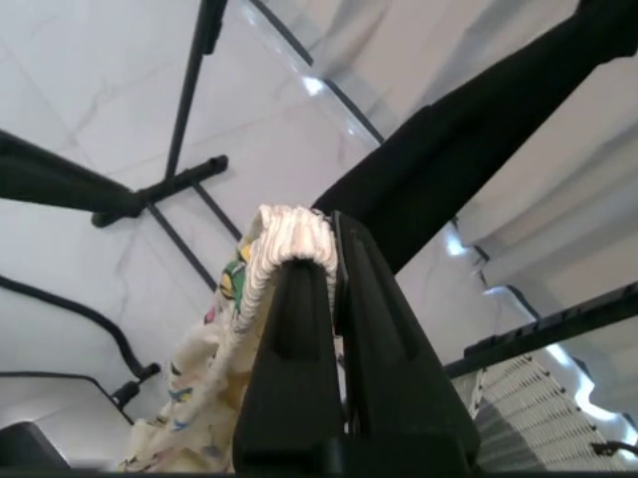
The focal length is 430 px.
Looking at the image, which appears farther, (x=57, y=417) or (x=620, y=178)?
(x=620, y=178)

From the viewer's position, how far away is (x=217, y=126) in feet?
4.259

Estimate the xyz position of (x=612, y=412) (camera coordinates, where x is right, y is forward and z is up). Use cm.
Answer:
(90.7, 138.6, -53.9)

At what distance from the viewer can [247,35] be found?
157.4cm

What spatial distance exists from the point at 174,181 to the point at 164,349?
1.400 feet

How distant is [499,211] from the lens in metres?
1.367

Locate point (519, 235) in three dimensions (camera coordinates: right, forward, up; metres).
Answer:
(0.606, 1.352, 0.010)

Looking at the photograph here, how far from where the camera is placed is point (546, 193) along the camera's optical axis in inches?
48.68

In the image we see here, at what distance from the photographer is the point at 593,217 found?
1145 mm

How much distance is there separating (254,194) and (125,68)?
0.554 m

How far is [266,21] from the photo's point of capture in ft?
5.371

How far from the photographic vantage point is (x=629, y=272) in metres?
1.205

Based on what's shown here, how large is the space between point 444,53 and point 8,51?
1237 millimetres

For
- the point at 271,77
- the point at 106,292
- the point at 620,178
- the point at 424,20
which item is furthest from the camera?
the point at 271,77

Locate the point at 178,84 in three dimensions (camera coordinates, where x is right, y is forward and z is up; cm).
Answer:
(-43.9, 131.6, 48.3)

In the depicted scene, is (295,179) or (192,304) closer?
(192,304)

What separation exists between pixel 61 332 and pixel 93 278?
0.440 feet

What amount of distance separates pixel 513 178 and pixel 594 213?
0.268m

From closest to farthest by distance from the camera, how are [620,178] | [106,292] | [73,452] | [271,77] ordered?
[73,452] < [106,292] < [620,178] < [271,77]

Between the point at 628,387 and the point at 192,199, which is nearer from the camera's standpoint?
the point at 192,199

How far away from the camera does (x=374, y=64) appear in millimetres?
1488

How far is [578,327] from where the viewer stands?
1.784 feet

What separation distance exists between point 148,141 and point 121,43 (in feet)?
1.285
